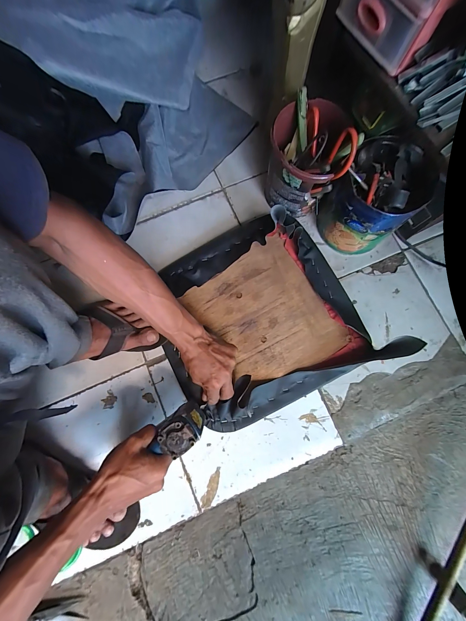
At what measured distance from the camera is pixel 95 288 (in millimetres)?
332

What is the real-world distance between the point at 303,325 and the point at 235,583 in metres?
0.477

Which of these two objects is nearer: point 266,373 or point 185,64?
point 266,373

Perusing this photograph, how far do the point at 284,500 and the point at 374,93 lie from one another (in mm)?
709

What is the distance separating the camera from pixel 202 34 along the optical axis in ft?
2.043

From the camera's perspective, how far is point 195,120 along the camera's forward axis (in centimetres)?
60.9

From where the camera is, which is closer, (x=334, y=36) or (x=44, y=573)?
(x=44, y=573)

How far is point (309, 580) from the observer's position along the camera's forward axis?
0.444 meters

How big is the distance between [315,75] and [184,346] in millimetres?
663

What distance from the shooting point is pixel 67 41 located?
44.8 cm

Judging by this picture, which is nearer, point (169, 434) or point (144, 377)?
point (169, 434)

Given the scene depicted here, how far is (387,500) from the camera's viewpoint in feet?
1.546

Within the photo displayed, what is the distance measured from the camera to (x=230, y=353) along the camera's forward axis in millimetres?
429

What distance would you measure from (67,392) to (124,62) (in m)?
0.678

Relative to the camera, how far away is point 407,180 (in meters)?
0.449

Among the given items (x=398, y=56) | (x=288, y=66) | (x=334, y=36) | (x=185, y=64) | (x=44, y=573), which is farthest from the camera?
(x=185, y=64)

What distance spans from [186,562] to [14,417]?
1.303ft

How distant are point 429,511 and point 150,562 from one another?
523 millimetres

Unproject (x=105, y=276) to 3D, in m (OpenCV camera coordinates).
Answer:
(-0.160, -0.043, 0.315)

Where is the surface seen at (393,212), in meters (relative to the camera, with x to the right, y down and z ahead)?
(0.261, -0.159, 0.407)

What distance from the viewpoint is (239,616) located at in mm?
434

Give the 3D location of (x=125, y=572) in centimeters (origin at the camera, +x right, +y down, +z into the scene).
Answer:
(-19.4, 47.2, 45.1)

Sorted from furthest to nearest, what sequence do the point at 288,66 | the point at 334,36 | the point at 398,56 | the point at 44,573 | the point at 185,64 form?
the point at 185,64
the point at 334,36
the point at 288,66
the point at 398,56
the point at 44,573
